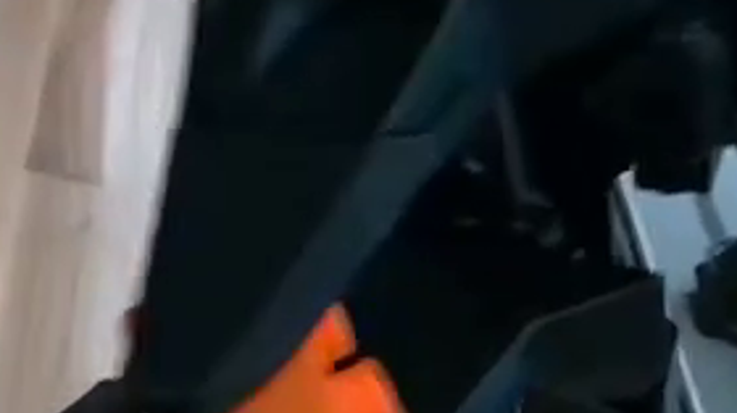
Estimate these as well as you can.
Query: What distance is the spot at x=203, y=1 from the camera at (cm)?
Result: 11 centimeters
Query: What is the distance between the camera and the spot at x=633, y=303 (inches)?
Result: 5 inches
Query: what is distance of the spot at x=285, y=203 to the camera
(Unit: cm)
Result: 9 centimeters
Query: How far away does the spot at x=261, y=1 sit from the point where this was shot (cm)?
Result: 11 centimeters
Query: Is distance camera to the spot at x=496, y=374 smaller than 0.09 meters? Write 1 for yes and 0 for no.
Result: 0
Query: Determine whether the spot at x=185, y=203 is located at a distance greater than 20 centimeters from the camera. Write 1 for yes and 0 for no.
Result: 0
